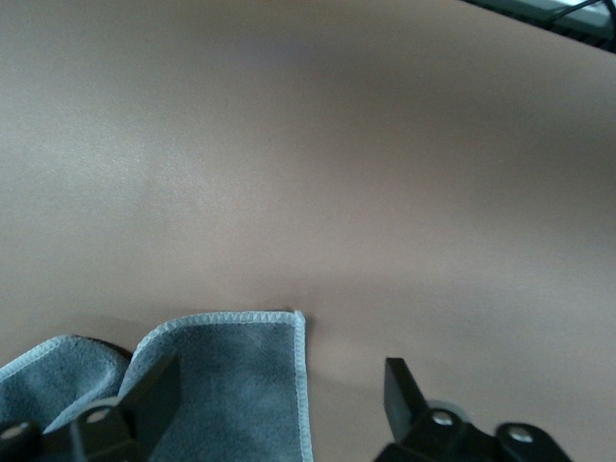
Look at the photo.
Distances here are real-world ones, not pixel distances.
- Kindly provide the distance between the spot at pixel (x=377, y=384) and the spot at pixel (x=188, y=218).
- 137 millimetres
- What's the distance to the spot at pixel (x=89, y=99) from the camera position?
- 198 millimetres
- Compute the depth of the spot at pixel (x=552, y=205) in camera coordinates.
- 209 millimetres
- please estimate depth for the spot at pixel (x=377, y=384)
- 203 millimetres
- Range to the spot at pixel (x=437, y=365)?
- 205 millimetres
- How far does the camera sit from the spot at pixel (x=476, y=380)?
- 205 millimetres
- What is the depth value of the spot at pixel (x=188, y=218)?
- 200 millimetres
